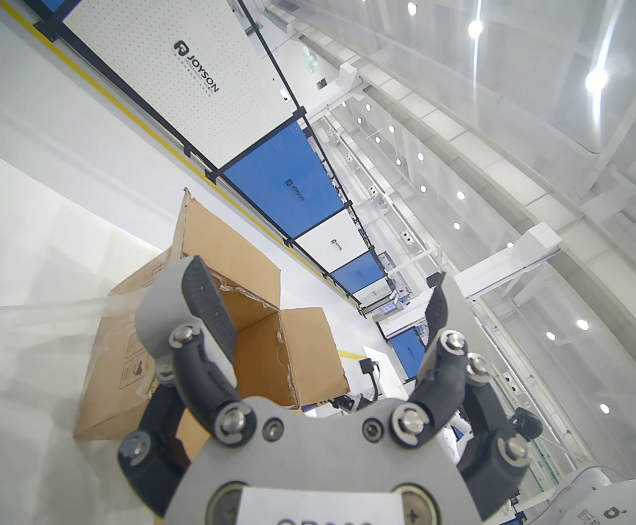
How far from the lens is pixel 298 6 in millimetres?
7247

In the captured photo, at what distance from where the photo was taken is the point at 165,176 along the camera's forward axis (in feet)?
5.878

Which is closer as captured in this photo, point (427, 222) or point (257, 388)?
point (257, 388)

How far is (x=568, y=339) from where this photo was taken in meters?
5.117

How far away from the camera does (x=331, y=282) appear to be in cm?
506.5

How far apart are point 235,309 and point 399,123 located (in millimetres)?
7824

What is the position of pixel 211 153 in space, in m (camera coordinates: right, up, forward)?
(-1.099, 1.076, 2.281)

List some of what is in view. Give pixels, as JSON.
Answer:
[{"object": "box", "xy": [242, 339]}]

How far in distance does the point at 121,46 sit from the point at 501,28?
17.951 feet

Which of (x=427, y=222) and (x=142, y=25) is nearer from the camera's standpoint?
(x=142, y=25)

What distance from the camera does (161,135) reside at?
6.510 ft

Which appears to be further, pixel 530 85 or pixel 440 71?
pixel 440 71

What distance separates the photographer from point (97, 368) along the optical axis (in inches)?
12.14

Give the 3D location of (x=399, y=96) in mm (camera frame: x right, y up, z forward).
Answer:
(2050, 4513, 6272)

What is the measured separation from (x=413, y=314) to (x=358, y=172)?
180.14 inches

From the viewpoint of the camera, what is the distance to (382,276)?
5523 millimetres

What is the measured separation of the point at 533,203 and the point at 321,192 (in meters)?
4.441

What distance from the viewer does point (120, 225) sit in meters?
1.218
